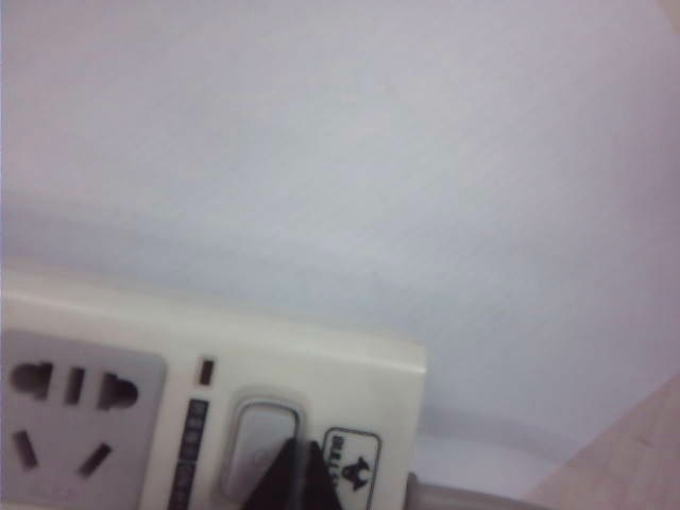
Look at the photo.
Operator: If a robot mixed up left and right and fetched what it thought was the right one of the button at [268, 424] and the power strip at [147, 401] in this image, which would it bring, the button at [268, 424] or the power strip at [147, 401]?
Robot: the power strip
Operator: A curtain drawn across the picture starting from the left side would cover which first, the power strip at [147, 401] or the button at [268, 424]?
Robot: the power strip
